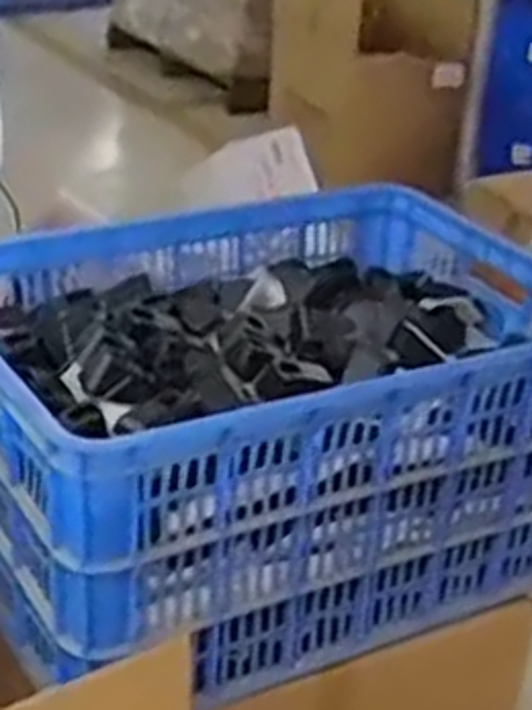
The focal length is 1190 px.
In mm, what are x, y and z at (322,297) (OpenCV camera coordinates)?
(57, -57, 1207)

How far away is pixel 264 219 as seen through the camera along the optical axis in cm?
126.0

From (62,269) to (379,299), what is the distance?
31.8 cm

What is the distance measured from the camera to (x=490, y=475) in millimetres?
1078

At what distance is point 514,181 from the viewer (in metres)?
2.55

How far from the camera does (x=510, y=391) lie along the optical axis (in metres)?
1.05

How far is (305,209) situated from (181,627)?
501 mm

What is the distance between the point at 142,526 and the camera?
90.7 centimetres

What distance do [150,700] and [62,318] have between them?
0.39 m

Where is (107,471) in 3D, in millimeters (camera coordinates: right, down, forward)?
(-115, 84, 857)

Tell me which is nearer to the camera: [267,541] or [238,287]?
[267,541]

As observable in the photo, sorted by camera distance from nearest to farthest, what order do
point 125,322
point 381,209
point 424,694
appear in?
point 125,322, point 381,209, point 424,694

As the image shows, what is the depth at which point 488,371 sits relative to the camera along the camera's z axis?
1.01 meters

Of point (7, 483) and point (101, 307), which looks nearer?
point (7, 483)

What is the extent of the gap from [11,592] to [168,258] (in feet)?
1.21

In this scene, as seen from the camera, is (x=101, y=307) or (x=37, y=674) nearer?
(x=37, y=674)

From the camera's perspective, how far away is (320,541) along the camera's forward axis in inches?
40.11

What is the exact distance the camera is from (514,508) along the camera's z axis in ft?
3.68

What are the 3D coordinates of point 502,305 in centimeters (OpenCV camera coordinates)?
(24.8, -5.1, 125.5)

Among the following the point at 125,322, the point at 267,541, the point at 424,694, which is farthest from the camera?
the point at 424,694

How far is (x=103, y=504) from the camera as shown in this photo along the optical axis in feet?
2.86

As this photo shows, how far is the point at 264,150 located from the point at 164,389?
3.524 ft

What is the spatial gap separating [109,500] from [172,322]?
29.3 centimetres
